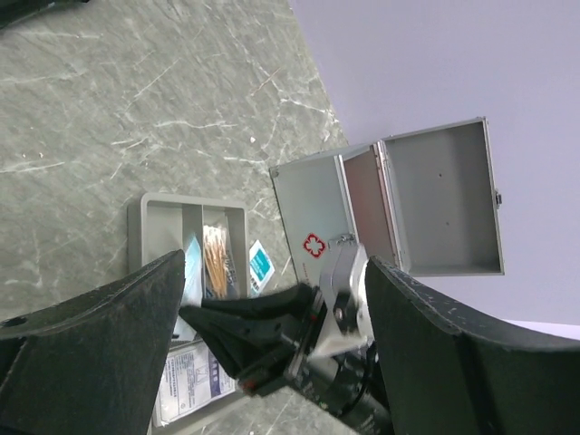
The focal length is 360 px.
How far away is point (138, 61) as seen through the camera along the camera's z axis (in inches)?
14.46

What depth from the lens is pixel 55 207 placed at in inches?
11.55

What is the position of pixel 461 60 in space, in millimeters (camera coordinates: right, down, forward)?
(286, -264, 581)

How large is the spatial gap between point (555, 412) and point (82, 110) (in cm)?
37.1

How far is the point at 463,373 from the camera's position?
0.217 ft

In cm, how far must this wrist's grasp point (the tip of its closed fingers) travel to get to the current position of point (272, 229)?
38.2

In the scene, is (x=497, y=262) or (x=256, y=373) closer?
(x=256, y=373)

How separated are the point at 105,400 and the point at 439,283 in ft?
3.302

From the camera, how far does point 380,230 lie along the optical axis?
0.630 meters

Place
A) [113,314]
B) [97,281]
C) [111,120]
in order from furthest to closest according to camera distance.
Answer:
[111,120]
[97,281]
[113,314]

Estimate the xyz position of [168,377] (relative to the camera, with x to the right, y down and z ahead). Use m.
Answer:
(-0.117, 0.153, 0.341)

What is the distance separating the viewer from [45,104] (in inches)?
11.54

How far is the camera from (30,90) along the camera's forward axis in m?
0.285

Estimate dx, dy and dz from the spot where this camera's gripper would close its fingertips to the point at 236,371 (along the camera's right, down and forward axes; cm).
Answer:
(-4.0, 11.3, 15.6)

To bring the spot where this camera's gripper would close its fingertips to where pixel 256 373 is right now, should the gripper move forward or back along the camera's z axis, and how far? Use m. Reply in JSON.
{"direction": "forward", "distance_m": 0.132}

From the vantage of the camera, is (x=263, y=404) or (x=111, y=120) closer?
(x=111, y=120)

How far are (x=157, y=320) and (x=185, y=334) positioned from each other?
0.714 ft

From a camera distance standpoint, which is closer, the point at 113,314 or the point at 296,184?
the point at 113,314

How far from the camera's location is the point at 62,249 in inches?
11.63

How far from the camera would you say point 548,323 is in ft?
2.975

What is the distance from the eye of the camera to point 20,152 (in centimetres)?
27.6

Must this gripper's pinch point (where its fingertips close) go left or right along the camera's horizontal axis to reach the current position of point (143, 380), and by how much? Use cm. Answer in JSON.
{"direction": "left", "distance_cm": 3.9}

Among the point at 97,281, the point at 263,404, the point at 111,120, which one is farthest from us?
the point at 263,404

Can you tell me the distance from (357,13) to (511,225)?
538mm

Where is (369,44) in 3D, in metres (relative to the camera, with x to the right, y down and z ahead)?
(0.142, -0.309, 0.622)

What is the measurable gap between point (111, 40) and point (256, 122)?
217mm

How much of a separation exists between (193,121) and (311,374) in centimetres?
31.0
